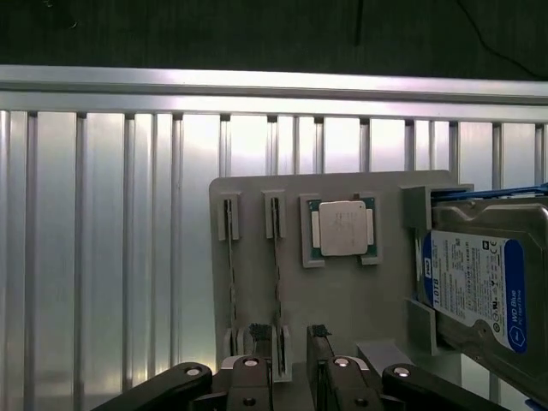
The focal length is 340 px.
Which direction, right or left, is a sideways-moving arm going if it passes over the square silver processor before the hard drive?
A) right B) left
A

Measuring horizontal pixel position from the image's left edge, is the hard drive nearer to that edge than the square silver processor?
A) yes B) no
B

